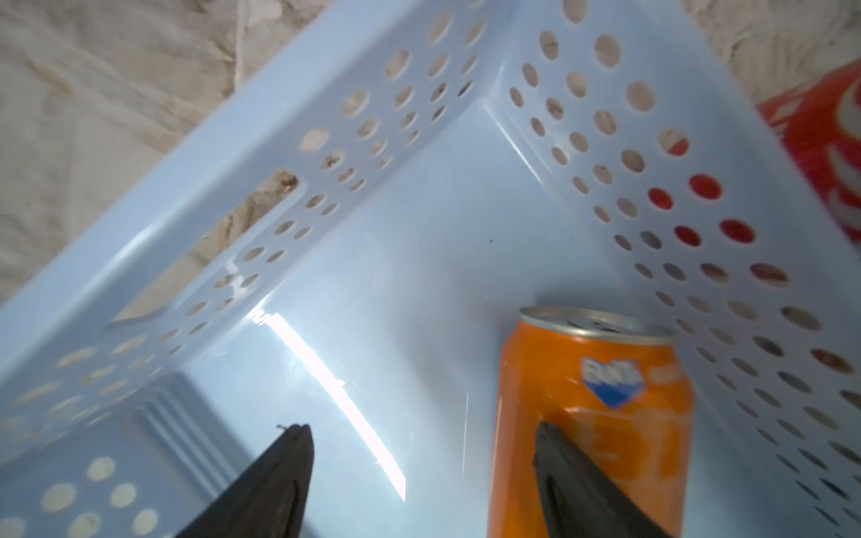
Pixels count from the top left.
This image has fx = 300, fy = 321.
Q1. fingers -> the orange can: lateral, vertical, depth? Give it in mm.
A1. right by 52 millimetres, up by 18 millimetres, forward by 9 millimetres

Q2. Current distance from fingertips to the pale blue basket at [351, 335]? Give it in mm.
A2. about 70 millimetres

